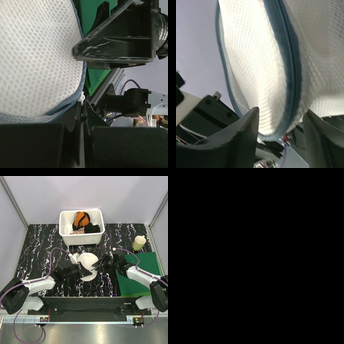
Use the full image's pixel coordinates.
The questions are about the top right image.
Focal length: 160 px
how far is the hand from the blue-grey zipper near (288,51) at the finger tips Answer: 6.2 centimetres
